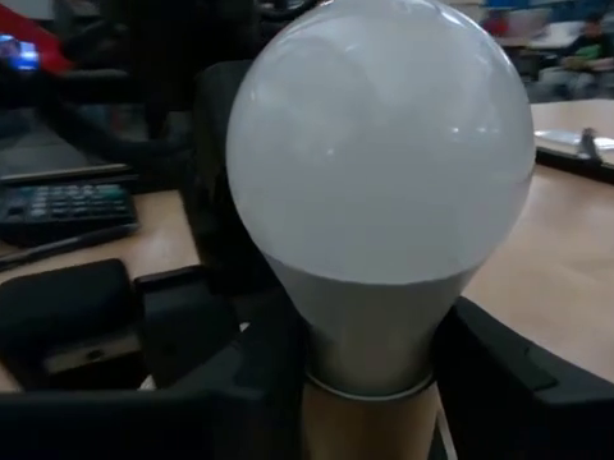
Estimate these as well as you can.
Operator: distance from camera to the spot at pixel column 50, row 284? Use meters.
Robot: Around 0.143 m.
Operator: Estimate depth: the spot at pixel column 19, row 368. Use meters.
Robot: 0.133 m or so.
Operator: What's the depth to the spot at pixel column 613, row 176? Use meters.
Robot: The spot at pixel column 613, row 176 sits about 0.463 m away.
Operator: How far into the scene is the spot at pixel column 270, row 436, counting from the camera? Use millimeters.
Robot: It's about 62 mm away.
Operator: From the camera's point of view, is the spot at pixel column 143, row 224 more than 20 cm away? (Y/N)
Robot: Y
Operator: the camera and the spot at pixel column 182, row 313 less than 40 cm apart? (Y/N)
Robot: Y
